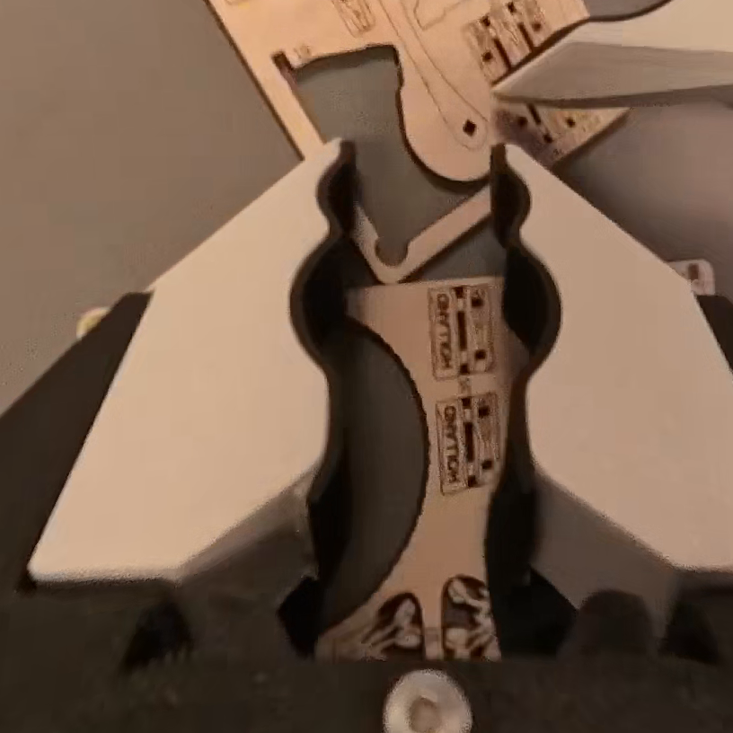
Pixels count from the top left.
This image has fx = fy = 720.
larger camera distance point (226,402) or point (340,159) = Point (340,159)
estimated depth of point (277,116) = 15 cm
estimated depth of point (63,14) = 13 cm
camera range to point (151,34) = 13 cm
